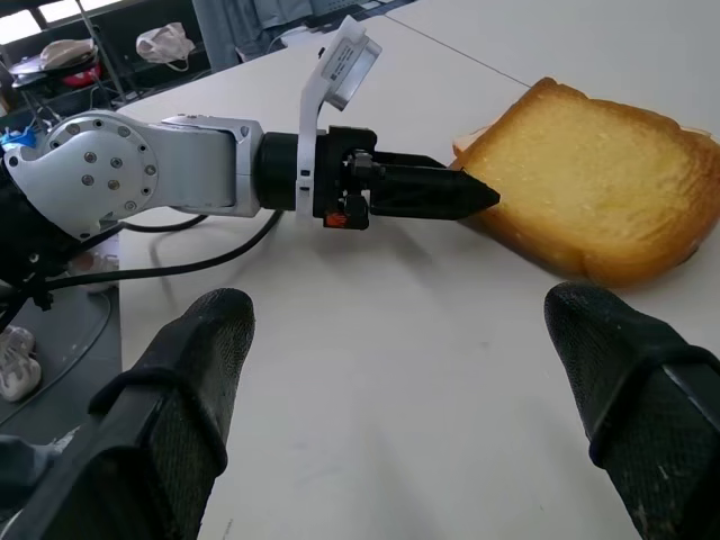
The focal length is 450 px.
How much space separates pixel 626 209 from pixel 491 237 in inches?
2.98

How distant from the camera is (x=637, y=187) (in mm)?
241

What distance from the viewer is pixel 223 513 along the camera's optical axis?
19.6 centimetres

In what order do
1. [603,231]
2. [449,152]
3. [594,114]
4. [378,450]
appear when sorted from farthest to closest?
[449,152] → [594,114] → [603,231] → [378,450]

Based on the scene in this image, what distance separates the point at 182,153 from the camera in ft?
0.838

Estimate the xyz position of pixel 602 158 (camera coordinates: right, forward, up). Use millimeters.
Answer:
(147, 262, 67)

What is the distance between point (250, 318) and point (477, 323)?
0.551 ft

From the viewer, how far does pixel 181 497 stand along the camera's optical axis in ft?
0.211

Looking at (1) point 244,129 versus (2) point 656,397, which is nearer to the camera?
(2) point 656,397

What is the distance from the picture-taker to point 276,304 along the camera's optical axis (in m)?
0.276

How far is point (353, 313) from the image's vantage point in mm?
260

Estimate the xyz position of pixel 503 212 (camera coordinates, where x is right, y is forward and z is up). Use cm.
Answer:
(8.9, 26.4, 3.5)

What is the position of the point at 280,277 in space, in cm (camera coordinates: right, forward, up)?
(-4.8, 29.1, -0.4)

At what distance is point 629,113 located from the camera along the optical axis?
0.271 m

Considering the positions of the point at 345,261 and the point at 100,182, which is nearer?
the point at 100,182

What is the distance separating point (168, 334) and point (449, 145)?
0.327 meters

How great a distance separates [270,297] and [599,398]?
8.80 inches

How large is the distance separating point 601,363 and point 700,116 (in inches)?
14.03

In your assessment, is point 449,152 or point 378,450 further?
point 449,152

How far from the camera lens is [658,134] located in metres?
0.253

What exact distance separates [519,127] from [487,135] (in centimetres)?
2.1

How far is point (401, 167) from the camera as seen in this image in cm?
25.5

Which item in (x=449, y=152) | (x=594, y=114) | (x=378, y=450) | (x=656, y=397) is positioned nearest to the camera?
(x=656, y=397)
